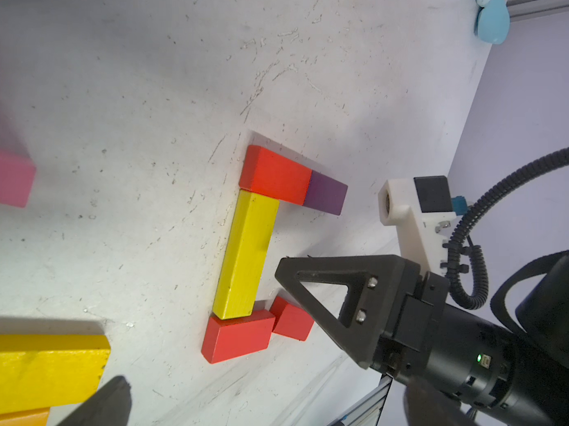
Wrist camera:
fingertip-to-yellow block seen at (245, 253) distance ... 11.2 centimetres
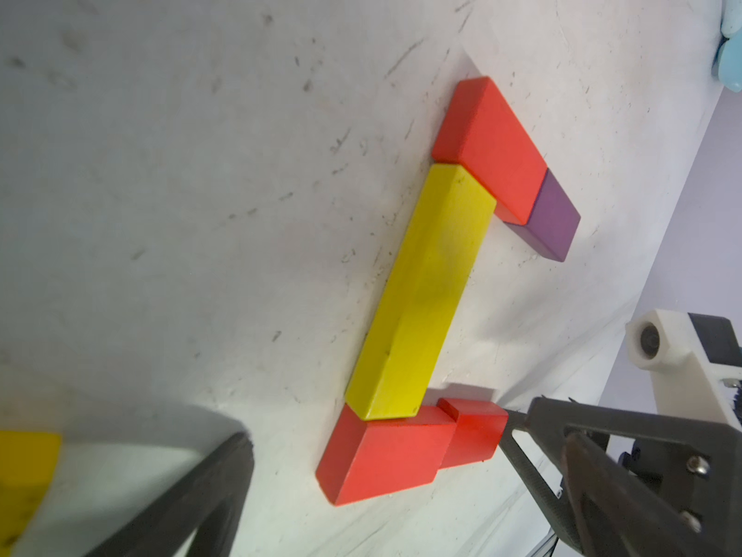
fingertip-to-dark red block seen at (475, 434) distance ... 8.9 centimetres
